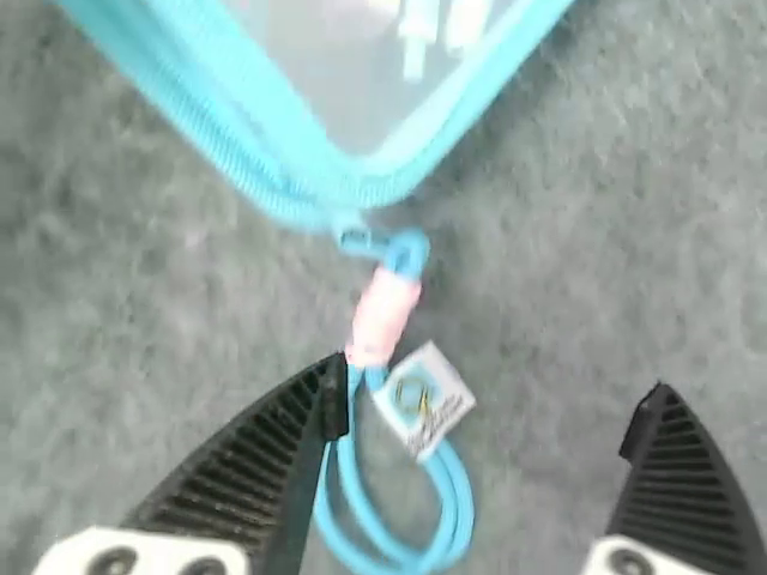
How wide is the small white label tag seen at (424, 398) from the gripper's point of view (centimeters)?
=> 3.0 centimetres
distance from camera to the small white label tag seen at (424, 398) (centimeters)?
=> 19.1 centimetres
